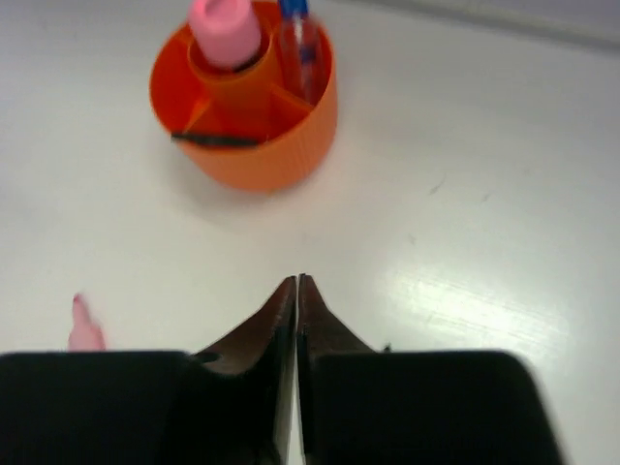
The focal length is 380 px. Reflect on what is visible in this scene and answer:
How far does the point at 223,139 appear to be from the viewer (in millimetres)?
275

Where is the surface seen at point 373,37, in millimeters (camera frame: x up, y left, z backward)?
(213, -66, -410)

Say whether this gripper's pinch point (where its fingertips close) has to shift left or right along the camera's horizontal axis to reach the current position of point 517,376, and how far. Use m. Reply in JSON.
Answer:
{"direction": "right", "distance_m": 0.023}

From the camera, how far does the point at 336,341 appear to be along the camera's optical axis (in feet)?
0.27

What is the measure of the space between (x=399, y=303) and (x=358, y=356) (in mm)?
293

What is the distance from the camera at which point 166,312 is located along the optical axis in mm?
338

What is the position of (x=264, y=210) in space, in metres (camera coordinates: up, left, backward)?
(0.023, 0.044, -0.358)

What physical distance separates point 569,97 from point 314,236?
0.902ft

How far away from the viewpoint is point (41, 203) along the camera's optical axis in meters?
0.39

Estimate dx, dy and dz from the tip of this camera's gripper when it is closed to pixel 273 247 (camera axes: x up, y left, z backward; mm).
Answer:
(8, 29, -196)

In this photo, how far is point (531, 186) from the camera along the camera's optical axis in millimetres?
334

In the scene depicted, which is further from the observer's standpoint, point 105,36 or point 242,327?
point 105,36

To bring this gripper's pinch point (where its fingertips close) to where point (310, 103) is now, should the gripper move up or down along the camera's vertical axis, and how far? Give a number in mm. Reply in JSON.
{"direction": "up", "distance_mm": 123}

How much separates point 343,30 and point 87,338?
1.313 feet

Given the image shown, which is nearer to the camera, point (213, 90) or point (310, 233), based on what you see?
point (213, 90)

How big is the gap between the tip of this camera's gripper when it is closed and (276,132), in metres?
0.19

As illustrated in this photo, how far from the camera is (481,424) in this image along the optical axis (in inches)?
1.17

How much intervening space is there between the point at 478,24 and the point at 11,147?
0.53 metres

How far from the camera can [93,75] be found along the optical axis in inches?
17.39

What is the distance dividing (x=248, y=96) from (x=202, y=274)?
16.1 centimetres

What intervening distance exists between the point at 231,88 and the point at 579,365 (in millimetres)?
328

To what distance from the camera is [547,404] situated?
0.912 ft

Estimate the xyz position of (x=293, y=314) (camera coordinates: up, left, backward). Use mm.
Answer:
(-22, 5, -105)

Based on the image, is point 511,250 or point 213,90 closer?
point 213,90

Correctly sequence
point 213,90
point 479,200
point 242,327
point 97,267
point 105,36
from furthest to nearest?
point 105,36 → point 97,267 → point 479,200 → point 213,90 → point 242,327

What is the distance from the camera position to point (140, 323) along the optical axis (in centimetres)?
33.7

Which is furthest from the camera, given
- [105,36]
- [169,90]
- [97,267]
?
[105,36]
